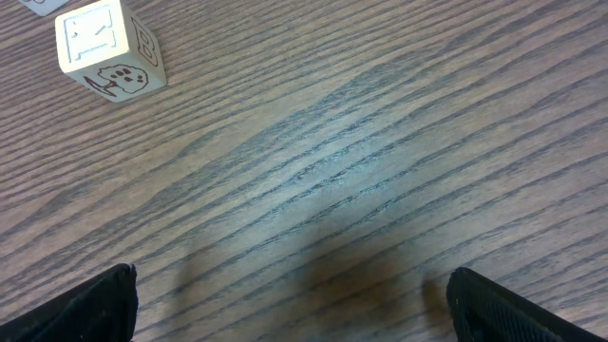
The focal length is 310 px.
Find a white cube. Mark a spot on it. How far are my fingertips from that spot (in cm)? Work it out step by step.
Where the fingertips would meet: at (300, 282), depth ≈ 9.5 cm
White cube: at (108, 50), depth ≈ 12.6 cm
Forward = object depth − fingertip depth = 12.6 − 9.5 = 3.1 cm
Right of the fingertips ≈ -7.9 cm
Down from the fingertips ≈ -8.4 cm
Distance = √(forward² + right² + down²) = √(3.1² + (-7.9)² + (-8.4)²) = 11.9 cm
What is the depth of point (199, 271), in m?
0.134
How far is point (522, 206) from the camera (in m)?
0.124
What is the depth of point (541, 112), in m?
0.130
